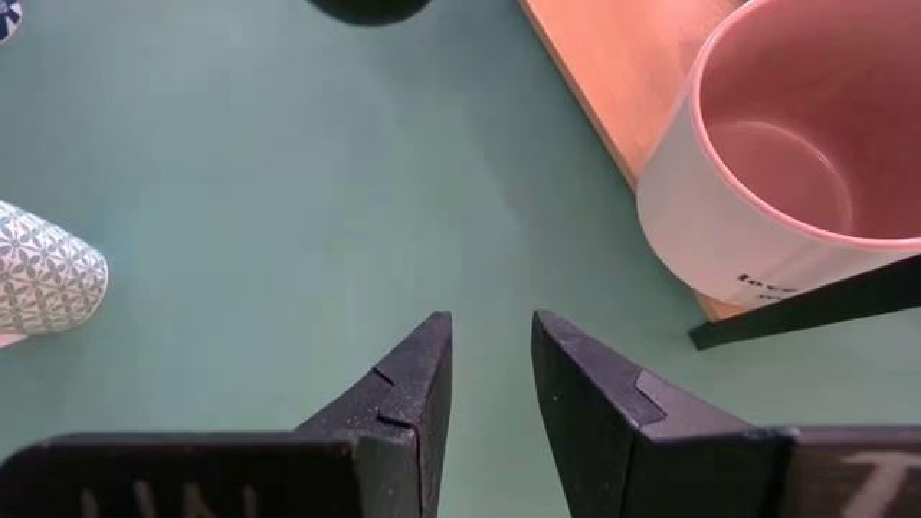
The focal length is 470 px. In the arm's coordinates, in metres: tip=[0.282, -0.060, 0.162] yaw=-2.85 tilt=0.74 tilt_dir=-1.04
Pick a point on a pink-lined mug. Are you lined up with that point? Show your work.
Pink-lined mug: pixel (779, 189)
Where the gripper would land if lowered straight down: (540, 395)
Gap right in the picture ≈ 0.117 m
Gap up in the picture ≈ 0.085 m
Picture right, in the arm's axes = (cos(yaw), sin(yaw)) = (cos(-2.85), sin(-2.85)) = (-0.958, -0.287)
Picture up, in the arm's axes = (-sin(yaw), cos(yaw)) = (0.287, -0.958)
Move = gap right × picture right + gap up × picture up = 0.117 × (-0.958, -0.287) + 0.085 × (0.287, -0.958) = (-0.088, -0.115) m
New position = tip + move = (0.282, -0.060) + (-0.088, -0.115) = (0.194, -0.175) m
Distance to move = √((-0.088)² + (-0.115)²) = 0.145 m
Lined up (within 0.02 m)? 0.145 ≥ 0.02, so no
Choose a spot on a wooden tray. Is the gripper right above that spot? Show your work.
Wooden tray: pixel (622, 43)
Where the gripper would land if lowered straight down: (540, 395)
Gap right in the picture ≈ 0.061 m
Gap up in the picture ≈ 0.192 m
Picture right, in the arm's axes = (cos(yaw), sin(yaw)) = (cos(-2.85), sin(-2.85)) = (-0.958, -0.287)
Picture up, in the arm's axes = (-sin(yaw), cos(yaw)) = (0.287, -0.958)
Move = gap right × picture right + gap up × picture up = 0.061 × (-0.958, -0.287) + 0.192 × (0.287, -0.958) = (-0.003, -0.201) m
New position = tip + move = (0.282, -0.060) + (-0.003, -0.201) = (0.279, -0.261) m
Distance to move = √((-0.003)² + (-0.201)²) = 0.201 m
Lined up (within 0.02 m)? 0.201 ≥ 0.02, so no
